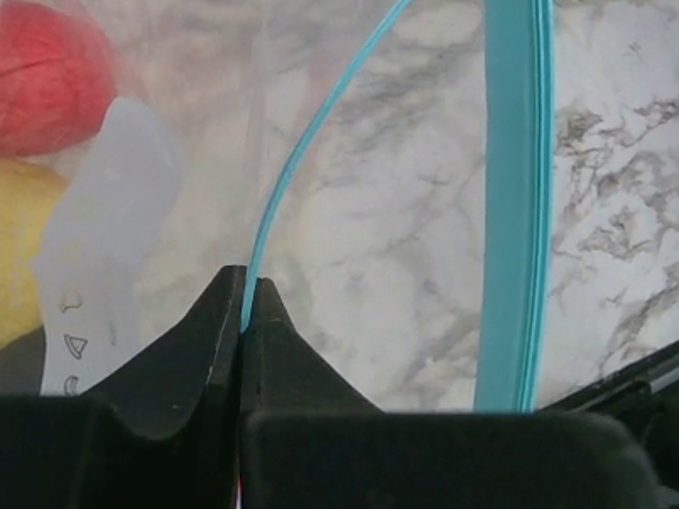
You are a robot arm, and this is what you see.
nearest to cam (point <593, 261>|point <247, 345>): Point <247, 345>.
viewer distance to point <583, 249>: 53.1 cm.
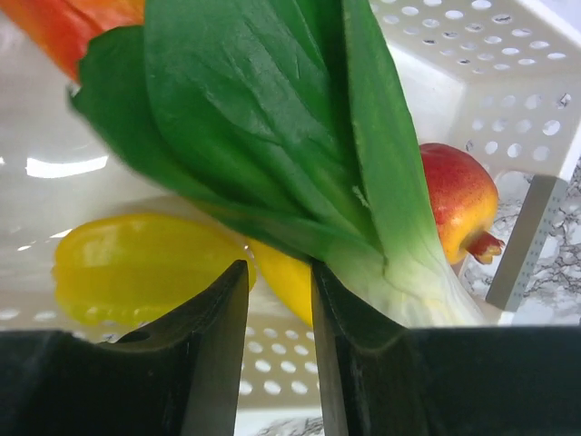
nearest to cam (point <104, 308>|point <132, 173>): Point <104, 308>.
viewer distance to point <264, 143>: 12.0 cm.
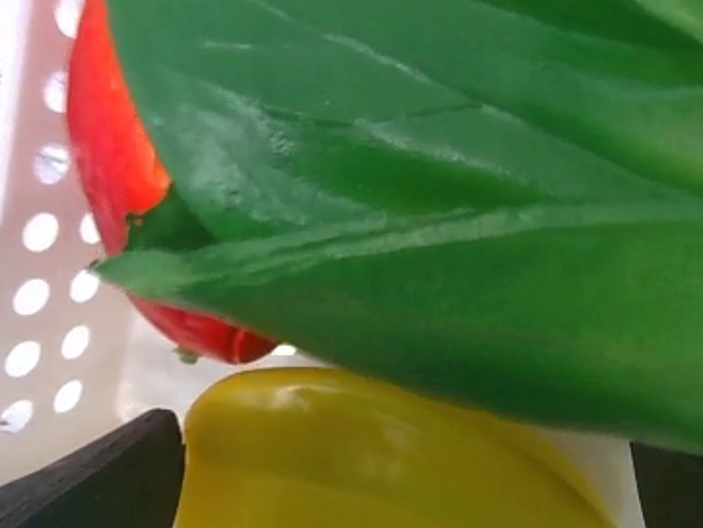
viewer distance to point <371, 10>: 9.8 cm.
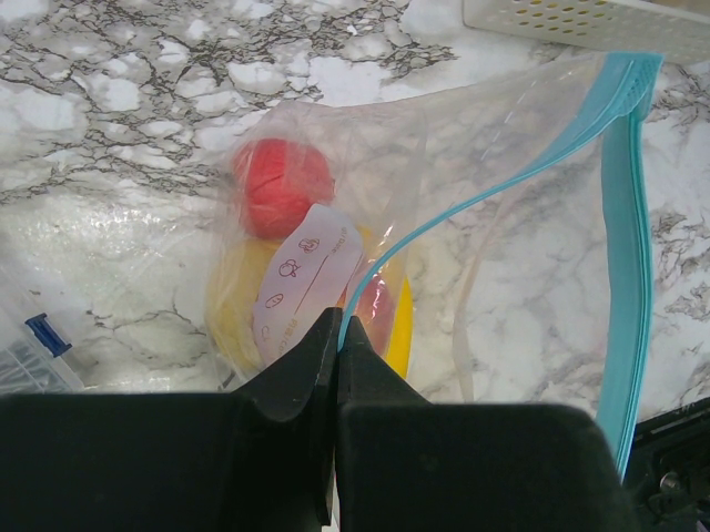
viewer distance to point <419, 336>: 36.6 cm.
